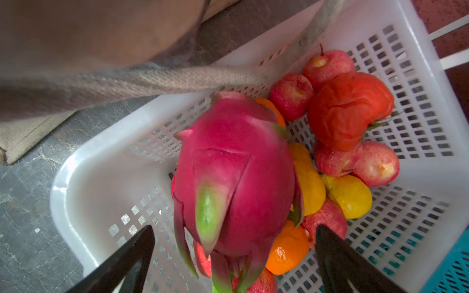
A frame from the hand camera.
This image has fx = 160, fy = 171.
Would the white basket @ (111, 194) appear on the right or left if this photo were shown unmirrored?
left
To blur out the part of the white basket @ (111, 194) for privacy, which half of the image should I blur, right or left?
left
